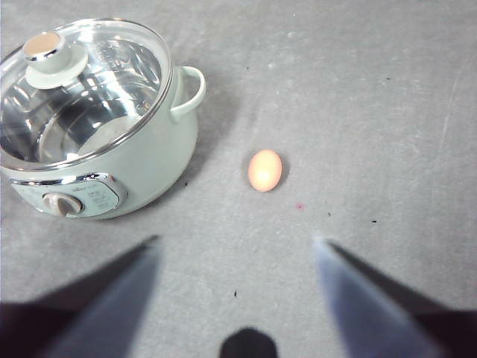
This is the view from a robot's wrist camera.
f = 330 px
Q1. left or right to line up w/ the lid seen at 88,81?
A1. left

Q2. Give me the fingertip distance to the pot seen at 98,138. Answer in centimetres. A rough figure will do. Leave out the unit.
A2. 43

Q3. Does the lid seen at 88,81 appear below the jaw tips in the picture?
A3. No

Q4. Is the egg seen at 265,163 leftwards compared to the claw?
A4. No

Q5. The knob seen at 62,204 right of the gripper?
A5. No

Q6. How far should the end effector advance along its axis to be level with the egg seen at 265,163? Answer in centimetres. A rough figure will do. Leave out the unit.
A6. 28

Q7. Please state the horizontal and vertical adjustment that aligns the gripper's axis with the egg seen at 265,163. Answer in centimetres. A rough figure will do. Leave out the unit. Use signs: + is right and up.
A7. 3, -6

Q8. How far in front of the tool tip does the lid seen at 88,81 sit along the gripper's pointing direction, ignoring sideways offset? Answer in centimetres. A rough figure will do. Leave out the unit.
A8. 36

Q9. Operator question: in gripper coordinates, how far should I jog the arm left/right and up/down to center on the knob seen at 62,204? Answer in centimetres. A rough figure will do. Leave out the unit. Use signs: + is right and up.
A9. -19, -9

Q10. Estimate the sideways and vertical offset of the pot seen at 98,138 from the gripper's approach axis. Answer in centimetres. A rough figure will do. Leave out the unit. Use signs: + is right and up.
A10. -21, -5

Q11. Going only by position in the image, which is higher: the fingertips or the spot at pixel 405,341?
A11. The fingertips

